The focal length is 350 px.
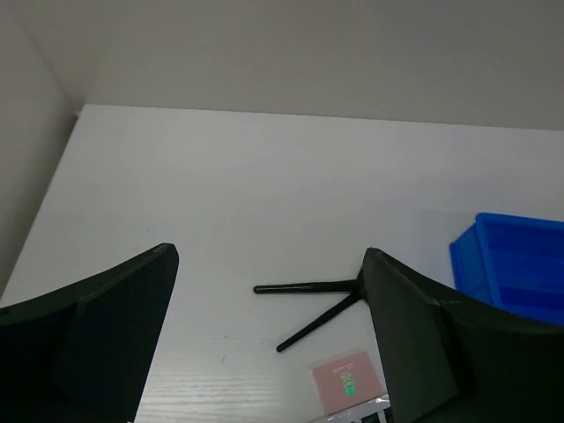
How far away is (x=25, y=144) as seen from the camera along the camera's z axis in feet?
1.68

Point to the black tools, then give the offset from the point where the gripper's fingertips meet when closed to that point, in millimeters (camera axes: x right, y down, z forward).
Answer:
(308,286), offset (42, 79, 313)

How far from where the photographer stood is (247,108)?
0.64m

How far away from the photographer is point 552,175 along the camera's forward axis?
604 millimetres

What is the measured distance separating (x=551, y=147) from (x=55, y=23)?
0.86 m

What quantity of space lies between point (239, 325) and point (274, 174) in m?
0.24

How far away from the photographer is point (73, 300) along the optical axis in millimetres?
85

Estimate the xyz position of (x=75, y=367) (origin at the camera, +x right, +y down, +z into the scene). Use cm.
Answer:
(-4.8, 3.6, 8.0)

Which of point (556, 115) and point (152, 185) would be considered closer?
point (152, 185)

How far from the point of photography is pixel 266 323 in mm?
440

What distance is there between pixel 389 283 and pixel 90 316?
0.290ft

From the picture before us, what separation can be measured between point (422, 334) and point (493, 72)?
2.059 feet

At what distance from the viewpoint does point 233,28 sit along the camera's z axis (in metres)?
0.51

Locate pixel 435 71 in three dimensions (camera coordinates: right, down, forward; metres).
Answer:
(0.254, -0.236, 0.567)

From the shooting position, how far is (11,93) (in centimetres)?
48.5

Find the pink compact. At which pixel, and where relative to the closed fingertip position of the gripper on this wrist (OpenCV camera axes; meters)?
(346, 381), offset (0.083, 0.182, 0.262)

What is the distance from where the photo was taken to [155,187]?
537 mm

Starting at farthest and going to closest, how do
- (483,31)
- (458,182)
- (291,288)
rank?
(458,182) → (483,31) → (291,288)

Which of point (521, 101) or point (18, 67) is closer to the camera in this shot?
point (18, 67)
